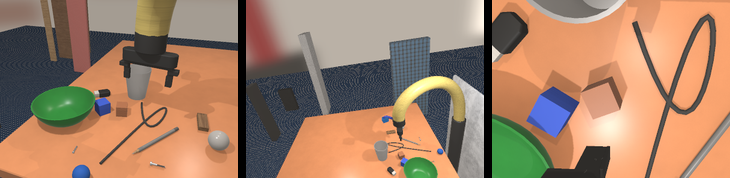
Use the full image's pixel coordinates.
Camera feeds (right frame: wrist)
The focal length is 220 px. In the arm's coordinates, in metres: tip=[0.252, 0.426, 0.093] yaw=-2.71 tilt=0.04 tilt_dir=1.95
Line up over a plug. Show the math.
Plug: at (503, 35)
Going straight down, the gripper lands at: (664, 100)
Offset right in the picture ≈ -0.160 m
Offset up in the picture ≈ 0.064 m
Picture right, in the arm's axes = (cos(yaw), sin(yaw)) = (cos(-2.71), sin(-2.71)) = (-0.908, -0.418)
Picture up, in the arm's axes = (-sin(yaw), cos(yaw)) = (0.418, -0.908)
Move = offset right · picture right + offset up · picture up = -0.160 · (-0.908, -0.418) + 0.064 · (0.418, -0.908) = (0.172, 0.009) m
Target = tip + move = (0.252, 0.426) + (0.172, 0.009) = (0.424, 0.435) m
Length of the move = √(0.172² + 0.009²) = 0.172 m
Already lined up (within 0.02 m)? 0.172 ≥ 0.02, so no
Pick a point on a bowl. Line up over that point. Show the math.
Bowl: at (510, 172)
Going straight down, the gripper lands at: (664, 100)
Offset right in the picture ≈ -0.190 m
Offset up in the picture ≈ -0.105 m
Picture right, in the arm's axes = (cos(yaw), sin(yaw)) = (cos(-2.71), sin(-2.71)) = (-0.908, -0.418)
Picture up, in the arm's axes = (-sin(yaw), cos(yaw)) = (0.418, -0.908)
Move = offset right · picture right + offset up · picture up = -0.190 · (-0.908, -0.418) + (-0.105) · (0.418, -0.908) = (0.129, 0.175) m
Target = tip + move = (0.252, 0.426) + (0.129, 0.175) = (0.381, 0.601) m
Length of the move = √(0.129² + 0.175²) = 0.217 m
Already lined up (within 0.02 m)? 0.217 ≥ 0.02, so no
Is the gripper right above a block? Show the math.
Block: at (602, 97)
Going straight down, the gripper lands at: (664, 100)
Offset right in the picture ≈ -0.064 m
Offset up in the picture ≈ 0.009 m
Picture right, in the arm's axes = (cos(yaw), sin(yaw)) = (cos(-2.71), sin(-2.71)) = (-0.908, -0.418)
Picture up, in the arm's axes = (-sin(yaw), cos(yaw)) = (0.418, -0.908)
Move = offset right · picture right + offset up · picture up = -0.064 · (-0.908, -0.418) + 0.009 · (0.418, -0.908) = (0.062, 0.019) m
Target = tip + move = (0.252, 0.426) + (0.062, 0.019) = (0.314, 0.445) m
Length of the move = √(0.062² + 0.019²) = 0.065 m
Lined up (within 0.02 m)? 0.065 ≥ 0.02, so no
